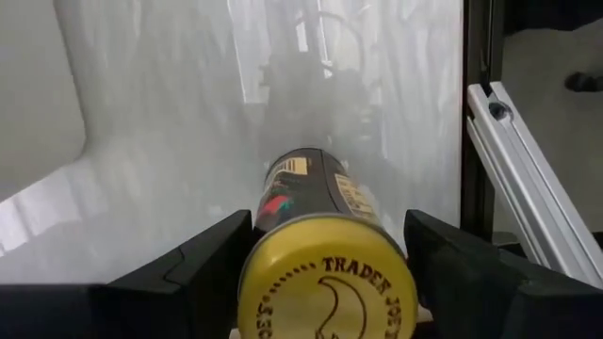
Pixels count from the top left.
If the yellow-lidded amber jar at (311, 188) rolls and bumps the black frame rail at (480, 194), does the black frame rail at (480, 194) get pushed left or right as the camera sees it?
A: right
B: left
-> A
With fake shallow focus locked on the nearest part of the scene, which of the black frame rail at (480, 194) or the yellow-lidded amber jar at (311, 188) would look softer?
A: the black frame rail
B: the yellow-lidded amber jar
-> A
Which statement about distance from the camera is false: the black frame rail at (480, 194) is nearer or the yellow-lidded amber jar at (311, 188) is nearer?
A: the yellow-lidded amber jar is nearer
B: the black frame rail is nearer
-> B
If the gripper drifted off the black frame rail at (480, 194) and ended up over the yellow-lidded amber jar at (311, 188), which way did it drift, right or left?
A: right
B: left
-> B
